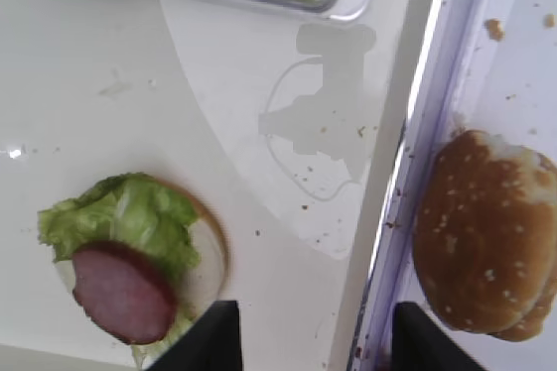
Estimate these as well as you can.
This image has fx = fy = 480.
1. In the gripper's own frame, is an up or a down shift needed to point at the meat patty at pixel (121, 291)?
Down
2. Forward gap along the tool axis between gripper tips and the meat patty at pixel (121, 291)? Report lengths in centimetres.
10.7 cm
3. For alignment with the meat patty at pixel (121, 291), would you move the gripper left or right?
Left
